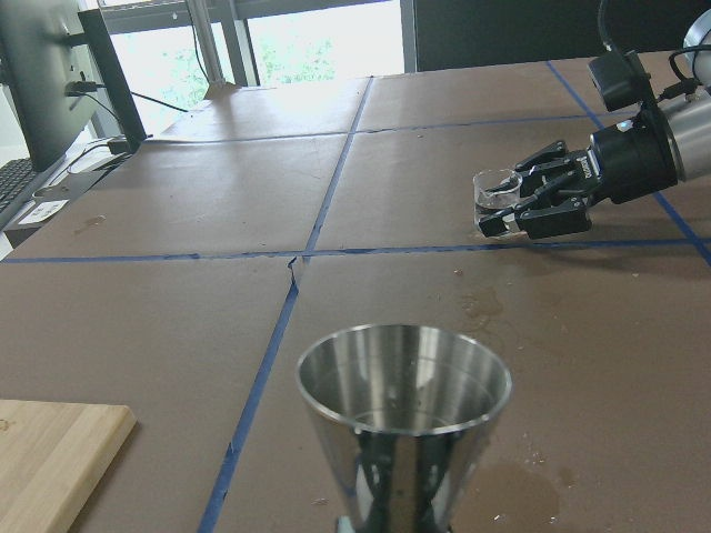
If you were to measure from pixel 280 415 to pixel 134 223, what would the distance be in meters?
0.428

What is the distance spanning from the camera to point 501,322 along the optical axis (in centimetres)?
44.8

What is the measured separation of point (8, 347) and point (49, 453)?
19.4 cm

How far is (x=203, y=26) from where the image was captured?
3.911 feet

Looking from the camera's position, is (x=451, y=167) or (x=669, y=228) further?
(x=451, y=167)

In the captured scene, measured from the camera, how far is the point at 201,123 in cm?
106.5

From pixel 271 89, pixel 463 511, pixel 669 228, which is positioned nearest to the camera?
pixel 463 511

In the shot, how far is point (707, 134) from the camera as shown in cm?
41.6

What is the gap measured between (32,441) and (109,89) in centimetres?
82.4

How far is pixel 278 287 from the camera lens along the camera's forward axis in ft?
1.751

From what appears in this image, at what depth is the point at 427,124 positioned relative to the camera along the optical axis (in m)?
0.903

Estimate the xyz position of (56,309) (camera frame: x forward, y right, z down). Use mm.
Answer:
(544, -316, 42)

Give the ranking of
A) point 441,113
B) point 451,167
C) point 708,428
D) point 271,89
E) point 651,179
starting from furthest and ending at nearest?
point 271,89
point 441,113
point 451,167
point 651,179
point 708,428

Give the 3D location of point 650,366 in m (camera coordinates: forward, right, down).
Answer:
(0.387, 0.221, 0.073)

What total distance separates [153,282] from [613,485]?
47.1cm

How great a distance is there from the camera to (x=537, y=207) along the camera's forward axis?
0.501 meters

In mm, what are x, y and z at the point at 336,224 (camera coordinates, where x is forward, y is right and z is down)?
(633, -25, -55)

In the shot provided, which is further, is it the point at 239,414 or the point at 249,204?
the point at 249,204

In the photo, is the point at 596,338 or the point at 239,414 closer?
the point at 239,414

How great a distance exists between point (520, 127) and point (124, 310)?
652 millimetres

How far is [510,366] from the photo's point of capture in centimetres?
40.3

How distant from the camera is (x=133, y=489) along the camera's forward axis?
0.348 metres

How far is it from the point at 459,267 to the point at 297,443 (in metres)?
0.250
